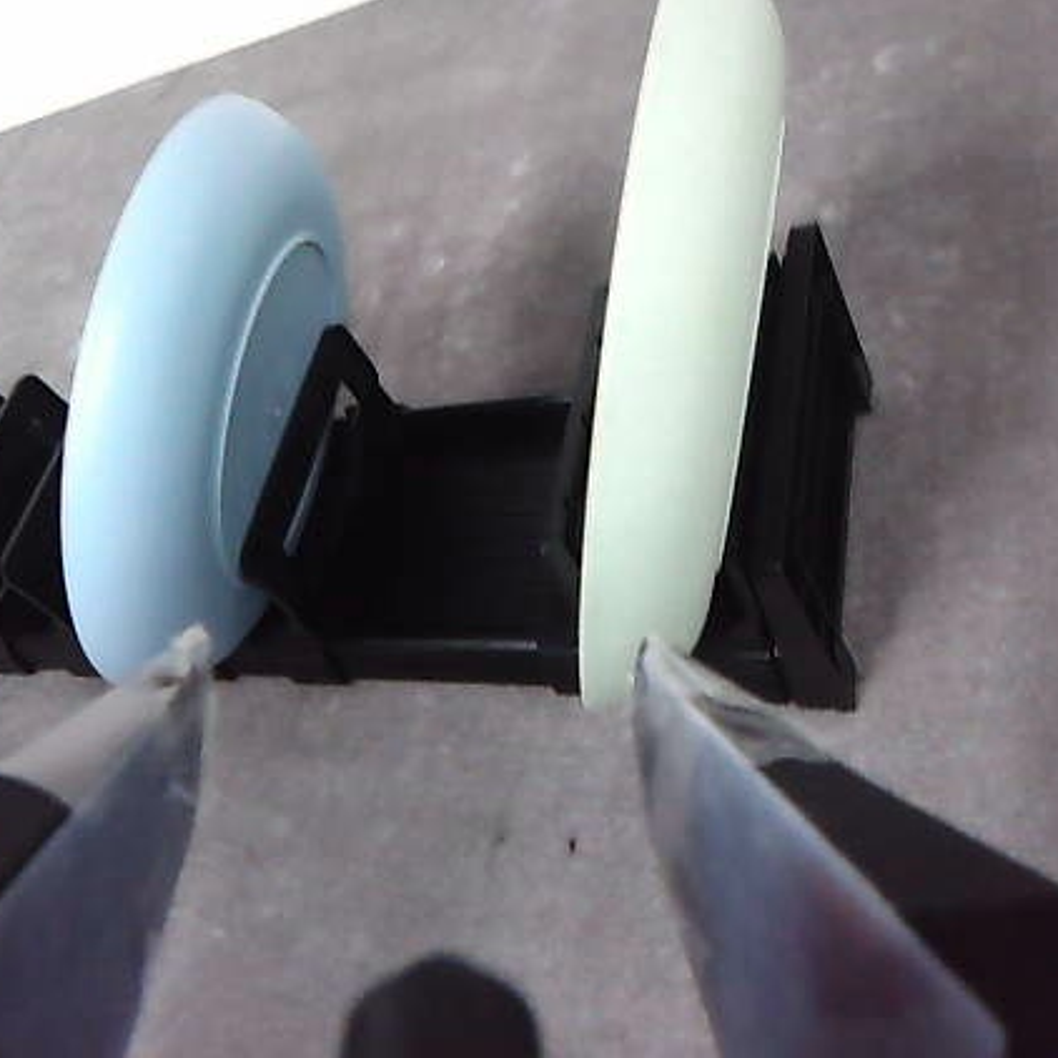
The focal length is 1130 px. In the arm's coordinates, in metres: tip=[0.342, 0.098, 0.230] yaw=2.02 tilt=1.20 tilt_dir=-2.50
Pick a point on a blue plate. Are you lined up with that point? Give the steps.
Blue plate: pixel (189, 442)
Spot straight below the gripper: below the image
Offset right in the image ≈ -0.100 m
Offset up in the image ≈ 0.141 m
Image right, in the arm's axes = (cos(yaw), sin(yaw)) = (cos(2.02), sin(2.02)) = (-0.434, 0.901)
Image up, in the arm's axes = (-sin(yaw), cos(yaw)) = (-0.901, -0.434)
Move = offset right × image right + offset up × image up = -0.100 × (-0.434, 0.901) + 0.141 × (-0.901, -0.434) = (-0.084, -0.151) m
New position = tip + move = (0.342, 0.098) + (-0.084, -0.151) = (0.258, -0.053) m
Distance to move = √((-0.084)² + (-0.151)²) = 0.173 m
Lined up (within 0.02 m)? 0.173 ≥ 0.02, so no
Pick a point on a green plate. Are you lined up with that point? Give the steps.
Green plate: pixel (680, 307)
Spot straight below the gripper: below the image
Offset right in the image ≈ 0.036 m
Offset up in the image ≈ 0.096 m
Image right, in the arm's axes = (cos(yaw), sin(yaw)) = (cos(2.02), sin(2.02)) = (-0.434, 0.901)
Image up, in the arm's axes = (-sin(yaw), cos(yaw)) = (-0.901, -0.434)
Move = offset right × image right + offset up × image up = 0.036 × (-0.434, 0.901) + 0.096 × (-0.901, -0.434) = (-0.102, -0.009) m
New position = tip + move = (0.342, 0.098) + (-0.102, -0.009) = (0.240, 0.089) m
Distance to move = √((-0.102)² + (-0.009)²) = 0.102 m
Lined up (within 0.02 m)? 0.102 ≥ 0.02, so no
